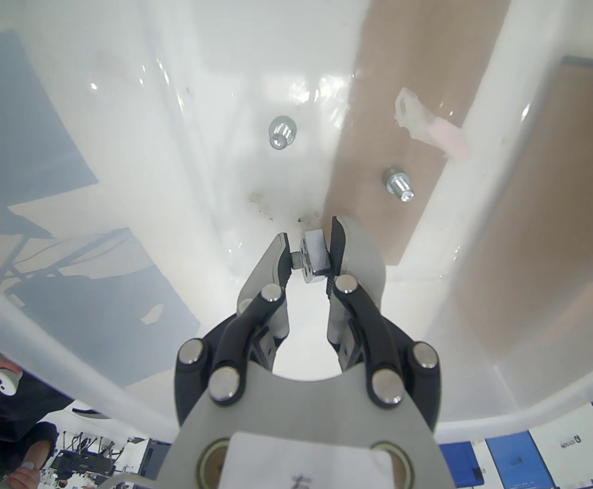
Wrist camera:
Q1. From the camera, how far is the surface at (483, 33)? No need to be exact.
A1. About 8cm

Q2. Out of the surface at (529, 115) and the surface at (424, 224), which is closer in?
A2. The surface at (529, 115)

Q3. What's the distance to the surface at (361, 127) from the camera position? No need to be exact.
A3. About 11cm

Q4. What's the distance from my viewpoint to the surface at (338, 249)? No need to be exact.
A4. About 11cm

